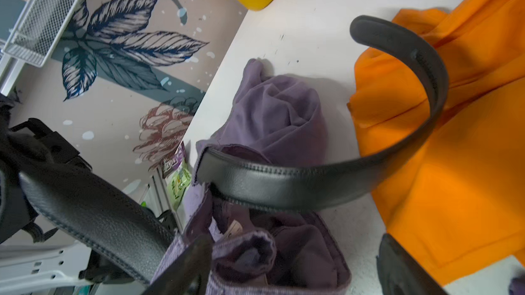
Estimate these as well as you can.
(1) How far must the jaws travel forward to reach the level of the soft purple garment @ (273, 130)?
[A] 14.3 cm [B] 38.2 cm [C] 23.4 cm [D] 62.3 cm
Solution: C
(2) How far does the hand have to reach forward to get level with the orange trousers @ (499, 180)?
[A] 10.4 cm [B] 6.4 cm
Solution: B
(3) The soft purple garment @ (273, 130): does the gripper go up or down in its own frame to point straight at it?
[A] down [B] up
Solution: A
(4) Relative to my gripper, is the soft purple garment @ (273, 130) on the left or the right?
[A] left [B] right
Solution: A
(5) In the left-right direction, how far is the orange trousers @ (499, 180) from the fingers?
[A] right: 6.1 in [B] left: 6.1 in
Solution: A
